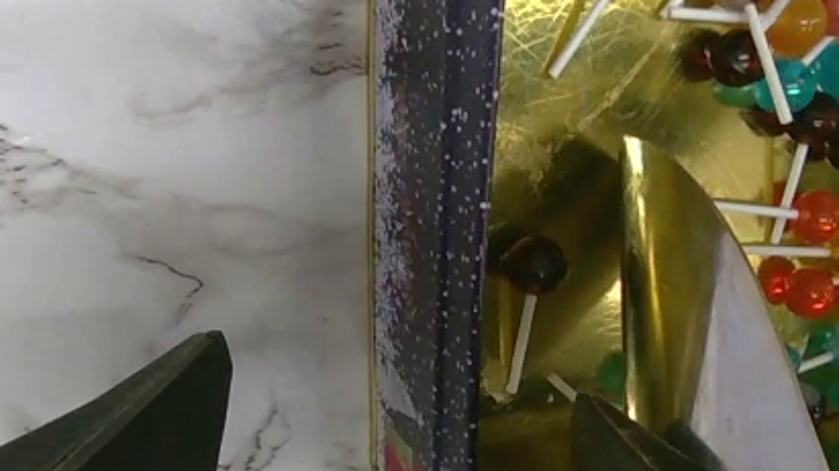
- How far to go forward till I'm level with the shiny metal scoop?
- 12 millimetres.
- can u tell if the shiny metal scoop is left or right of gripper
- Right.
